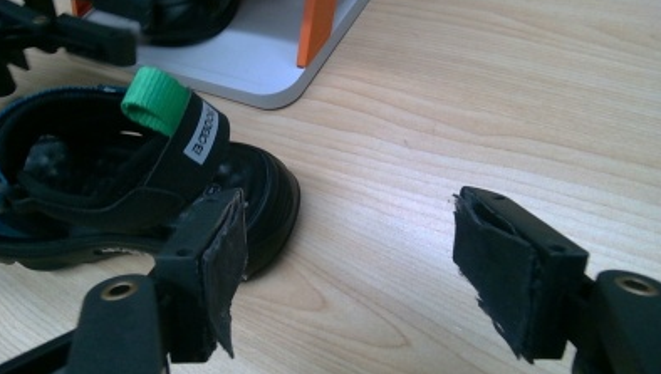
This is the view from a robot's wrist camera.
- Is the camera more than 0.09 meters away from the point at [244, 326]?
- yes
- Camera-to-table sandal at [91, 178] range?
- It's 0.202 meters away.
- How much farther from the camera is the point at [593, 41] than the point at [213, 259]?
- Just about 0.164 meters.
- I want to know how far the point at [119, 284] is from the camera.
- About 0.065 meters from the camera.
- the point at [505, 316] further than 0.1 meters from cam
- no
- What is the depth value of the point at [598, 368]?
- Its depth is about 0.063 meters.
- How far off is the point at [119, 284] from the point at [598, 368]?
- About 0.084 meters apart.
